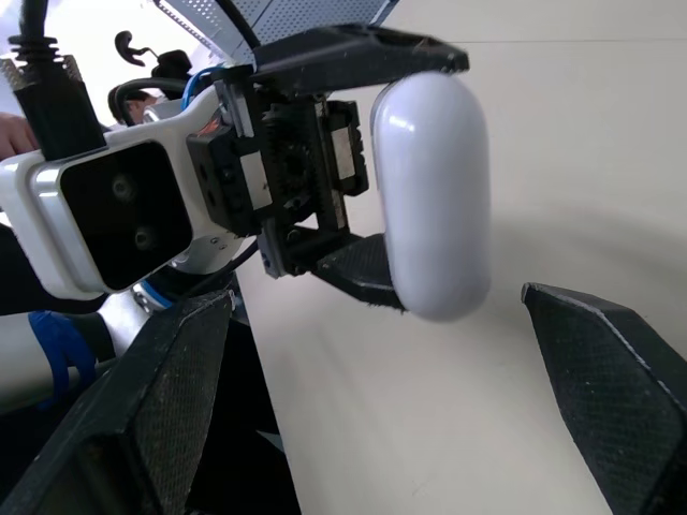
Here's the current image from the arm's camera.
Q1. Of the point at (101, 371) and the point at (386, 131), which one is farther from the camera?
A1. The point at (101, 371) sits farther back.

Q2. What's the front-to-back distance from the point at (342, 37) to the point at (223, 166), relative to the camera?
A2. About 3.4 centimeters.

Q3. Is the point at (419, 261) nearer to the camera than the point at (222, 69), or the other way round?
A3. The point at (419, 261), it seems.

